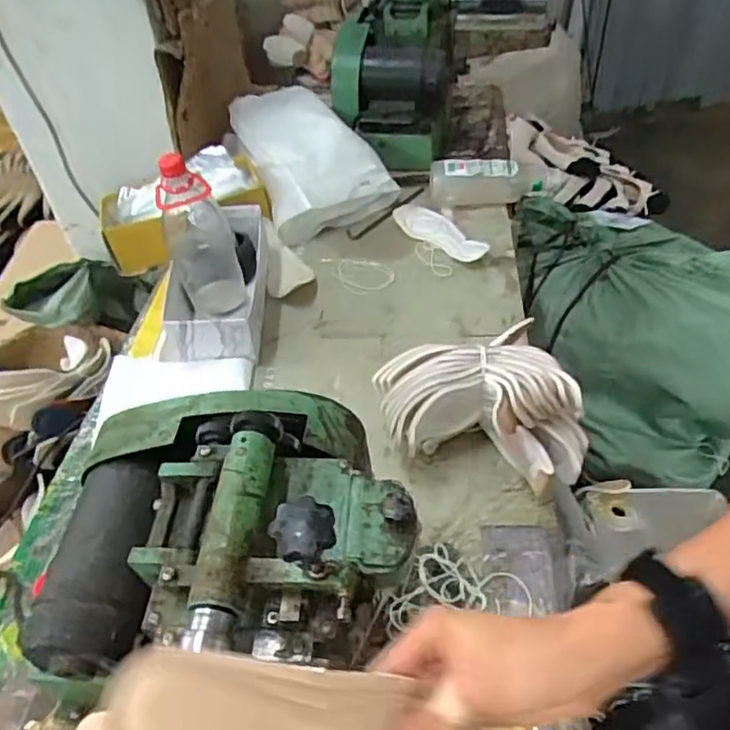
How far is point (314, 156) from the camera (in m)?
1.161
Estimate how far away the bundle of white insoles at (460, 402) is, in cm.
73.1
